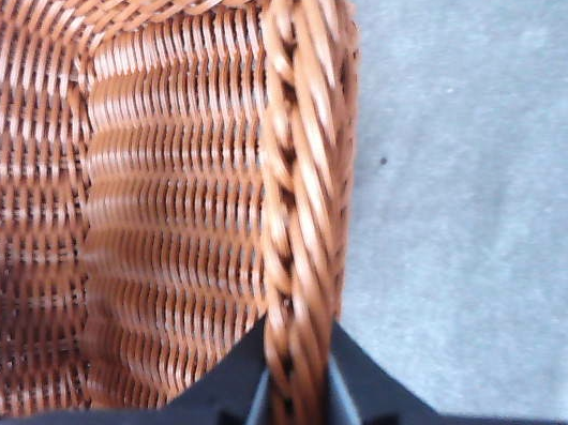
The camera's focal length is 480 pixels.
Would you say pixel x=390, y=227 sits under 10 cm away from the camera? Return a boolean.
false
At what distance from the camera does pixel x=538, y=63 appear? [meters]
approx. 0.214 m
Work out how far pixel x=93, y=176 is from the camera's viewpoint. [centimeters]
approx. 22.2 cm
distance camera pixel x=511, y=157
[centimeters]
approx. 21.3 cm
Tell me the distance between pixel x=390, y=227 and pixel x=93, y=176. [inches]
approx. 5.5 in
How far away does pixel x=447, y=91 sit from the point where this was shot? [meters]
approx. 0.232 m
